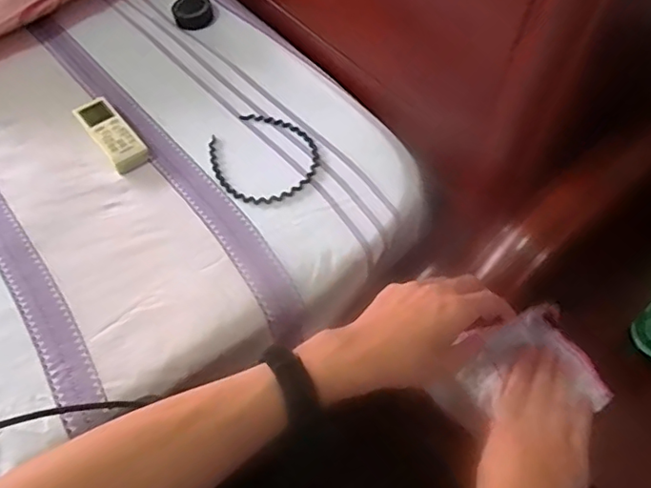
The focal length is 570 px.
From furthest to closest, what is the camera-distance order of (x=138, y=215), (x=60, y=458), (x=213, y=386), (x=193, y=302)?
(x=138, y=215), (x=193, y=302), (x=213, y=386), (x=60, y=458)

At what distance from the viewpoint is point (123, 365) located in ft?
1.749

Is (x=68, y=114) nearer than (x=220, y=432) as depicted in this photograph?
No

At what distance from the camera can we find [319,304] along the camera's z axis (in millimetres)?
586

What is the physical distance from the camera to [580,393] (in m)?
0.519

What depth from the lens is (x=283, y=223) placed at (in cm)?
62.5

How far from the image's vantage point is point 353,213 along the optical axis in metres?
0.611

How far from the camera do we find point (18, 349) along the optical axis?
552mm

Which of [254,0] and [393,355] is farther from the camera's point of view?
[254,0]

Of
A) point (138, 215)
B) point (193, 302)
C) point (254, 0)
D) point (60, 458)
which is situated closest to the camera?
point (60, 458)

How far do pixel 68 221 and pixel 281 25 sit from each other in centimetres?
84.9

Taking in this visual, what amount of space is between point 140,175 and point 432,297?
1.295ft

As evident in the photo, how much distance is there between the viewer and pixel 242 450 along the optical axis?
0.381 meters

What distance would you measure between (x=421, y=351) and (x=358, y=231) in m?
0.203

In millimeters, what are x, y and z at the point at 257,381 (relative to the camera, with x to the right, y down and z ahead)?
(-47, 96, 395)

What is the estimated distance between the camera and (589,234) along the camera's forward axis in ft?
2.082

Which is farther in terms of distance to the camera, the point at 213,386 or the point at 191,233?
the point at 191,233

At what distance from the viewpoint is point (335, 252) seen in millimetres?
591

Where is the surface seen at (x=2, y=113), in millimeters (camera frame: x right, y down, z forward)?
(-423, -170, 735)

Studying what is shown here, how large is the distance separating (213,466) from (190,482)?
0.017m

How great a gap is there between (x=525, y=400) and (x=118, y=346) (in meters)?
0.386

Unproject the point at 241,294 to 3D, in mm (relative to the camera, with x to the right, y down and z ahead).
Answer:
(-84, 50, 565)

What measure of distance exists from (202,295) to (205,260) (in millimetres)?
43
